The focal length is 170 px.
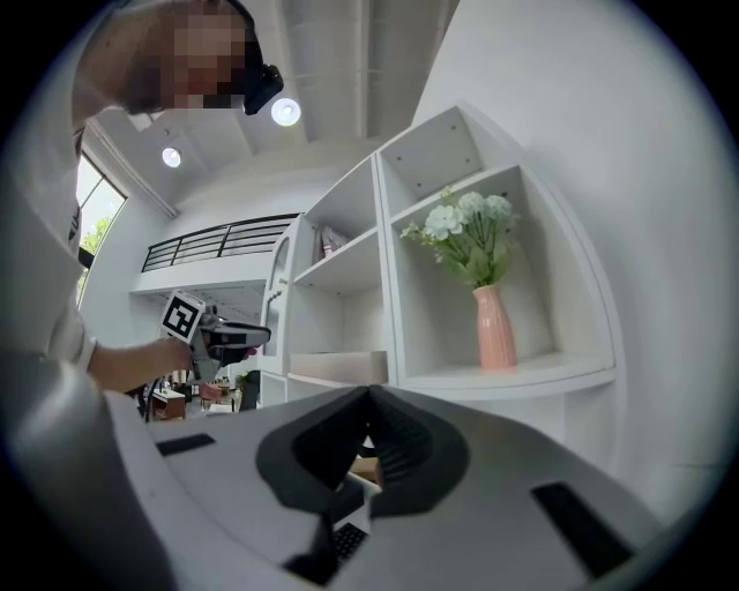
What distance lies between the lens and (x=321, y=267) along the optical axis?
0.502 metres

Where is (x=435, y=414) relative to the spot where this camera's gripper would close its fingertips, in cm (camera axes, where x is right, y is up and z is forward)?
(3.7, -0.2, -3.9)

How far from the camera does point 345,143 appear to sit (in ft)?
11.757

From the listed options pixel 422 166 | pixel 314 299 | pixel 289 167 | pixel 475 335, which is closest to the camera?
pixel 475 335

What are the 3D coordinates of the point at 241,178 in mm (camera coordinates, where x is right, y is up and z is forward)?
(-3273, 2981, 3301)

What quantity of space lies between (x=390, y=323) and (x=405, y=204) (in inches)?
13.98

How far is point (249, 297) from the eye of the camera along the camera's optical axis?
3.363 metres

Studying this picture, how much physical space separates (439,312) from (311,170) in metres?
4.477

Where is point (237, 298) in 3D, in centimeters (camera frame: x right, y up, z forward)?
(-307.7, -6.5, 342.6)

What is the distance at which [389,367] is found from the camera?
267 mm

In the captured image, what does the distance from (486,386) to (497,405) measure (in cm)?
46.9

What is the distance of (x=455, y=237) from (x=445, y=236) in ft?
0.078

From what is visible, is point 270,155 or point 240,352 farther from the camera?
point 270,155

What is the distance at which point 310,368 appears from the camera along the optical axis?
0.393m

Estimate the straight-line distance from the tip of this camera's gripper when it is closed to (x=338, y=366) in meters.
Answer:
0.247

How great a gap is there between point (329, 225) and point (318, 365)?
2.042 feet

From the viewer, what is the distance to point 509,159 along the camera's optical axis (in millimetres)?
205

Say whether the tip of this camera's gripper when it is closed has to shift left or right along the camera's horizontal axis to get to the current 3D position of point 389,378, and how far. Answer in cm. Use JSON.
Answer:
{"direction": "right", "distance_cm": 3.7}

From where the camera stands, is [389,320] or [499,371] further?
[389,320]

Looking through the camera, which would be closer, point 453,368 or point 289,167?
point 453,368

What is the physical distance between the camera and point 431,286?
0.426 metres

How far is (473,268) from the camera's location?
0.247m

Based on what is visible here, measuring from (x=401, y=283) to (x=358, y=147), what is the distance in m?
4.965

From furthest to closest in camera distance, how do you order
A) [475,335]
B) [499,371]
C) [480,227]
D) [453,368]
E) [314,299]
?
[314,299] → [475,335] → [453,368] → [480,227] → [499,371]

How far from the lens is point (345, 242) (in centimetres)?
72.3

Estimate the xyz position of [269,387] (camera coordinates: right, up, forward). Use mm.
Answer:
(-433, -393, 631)

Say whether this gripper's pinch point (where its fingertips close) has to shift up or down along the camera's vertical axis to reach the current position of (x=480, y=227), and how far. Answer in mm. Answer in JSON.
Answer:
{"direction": "up", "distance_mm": 160}
